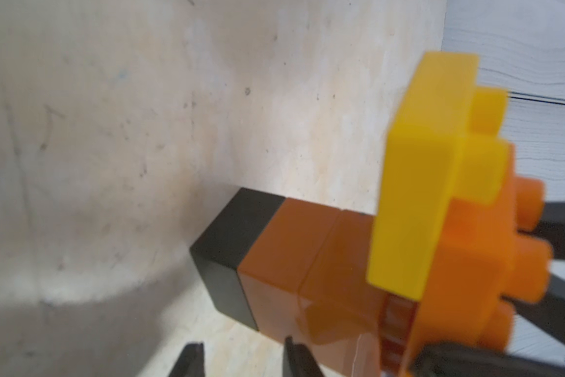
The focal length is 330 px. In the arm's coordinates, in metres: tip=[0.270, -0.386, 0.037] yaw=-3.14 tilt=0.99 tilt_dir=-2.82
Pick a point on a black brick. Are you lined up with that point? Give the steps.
Black brick: at (233, 248)
Where the gripper would land if it went straight down: (189, 328)
Offset right in the picture ≈ 0.006 m
Offset up in the picture ≈ 0.026 m
Picture right, in the arm's axes = (cos(yaw), sin(yaw)) = (cos(-3.14), sin(-3.14)) = (-1.000, -0.002)
Picture up, in the arm's axes = (-sin(yaw), cos(yaw)) = (0.002, -1.000)
Move = offset right · picture right + offset up · picture up = 0.006 · (-1.000, -0.002) + 0.026 · (0.002, -1.000) = (-0.006, -0.026) m
Goal = tip + move = (0.270, -0.386) + (-0.006, -0.026) = (0.264, -0.412) m
Distance to move = √((-0.006)² + (-0.026)²) = 0.027 m
Lined up (within 0.02 m)? 0.027 ≥ 0.02, so no
